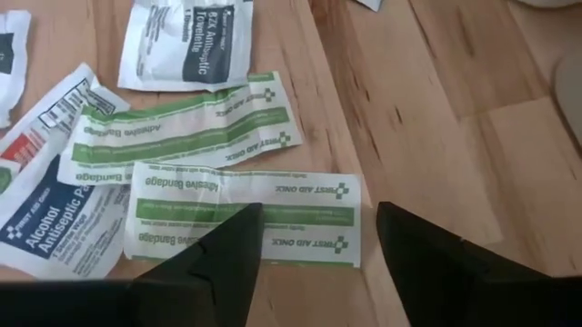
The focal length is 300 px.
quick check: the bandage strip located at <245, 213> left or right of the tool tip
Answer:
left
